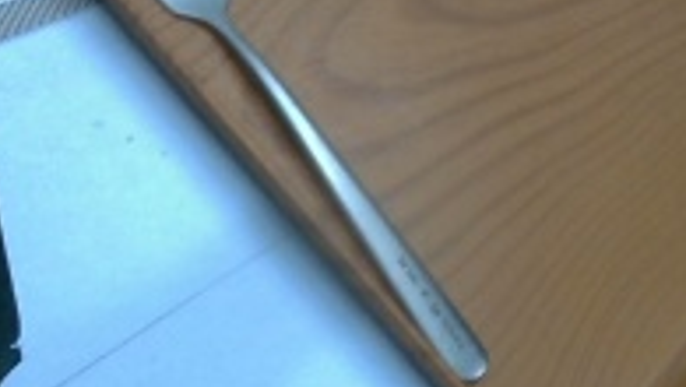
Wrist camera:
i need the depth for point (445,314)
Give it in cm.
20.8
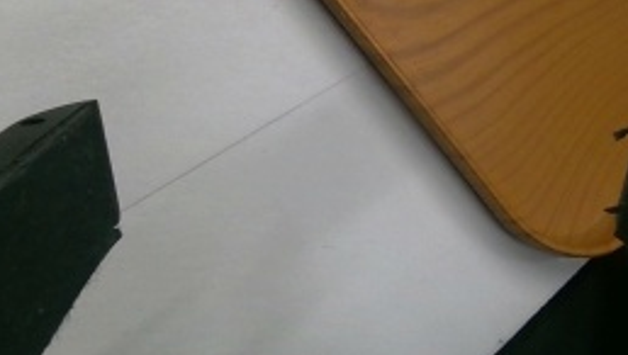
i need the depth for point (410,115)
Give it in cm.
19.8
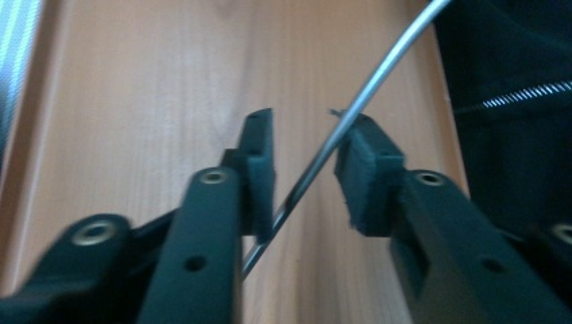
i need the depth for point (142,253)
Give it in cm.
6.9
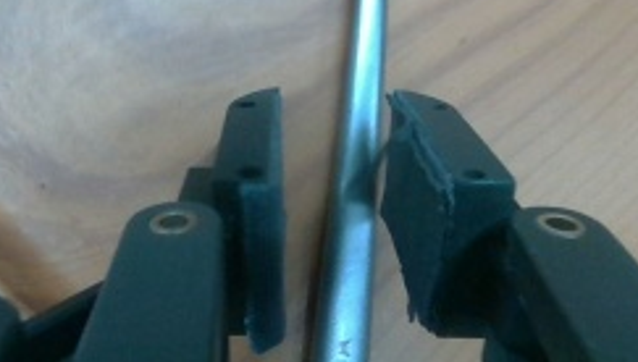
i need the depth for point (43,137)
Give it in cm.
9.8
